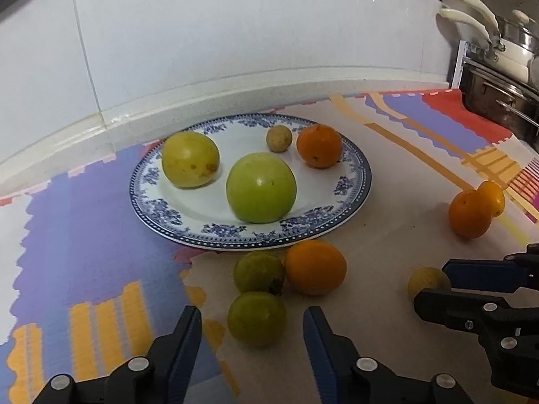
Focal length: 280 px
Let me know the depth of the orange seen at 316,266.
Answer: About 14.3 centimetres
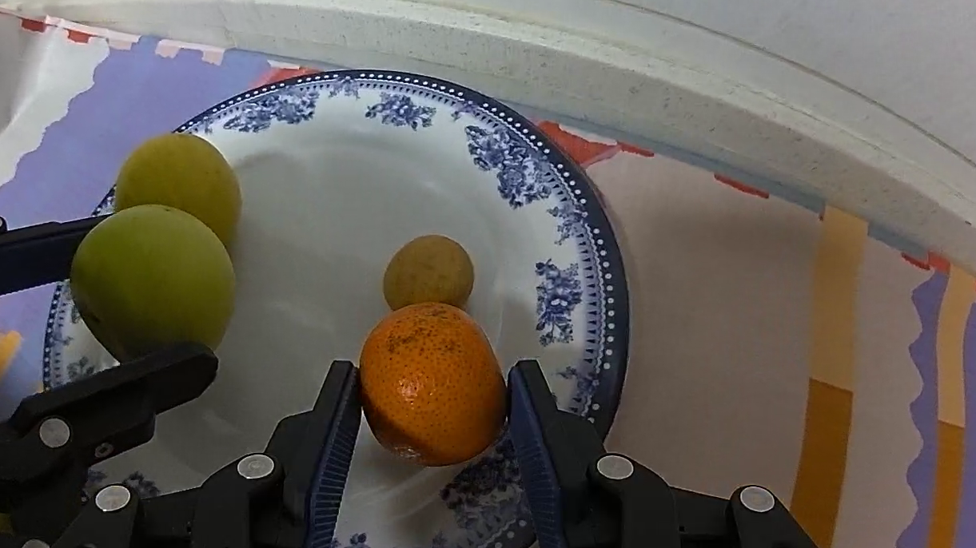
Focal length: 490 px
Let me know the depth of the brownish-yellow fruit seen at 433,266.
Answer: About 14.7 centimetres
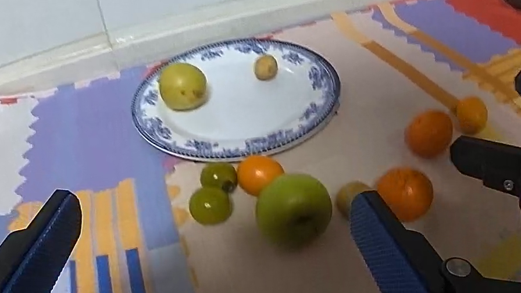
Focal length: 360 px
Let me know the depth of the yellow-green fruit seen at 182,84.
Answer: About 34.8 centimetres
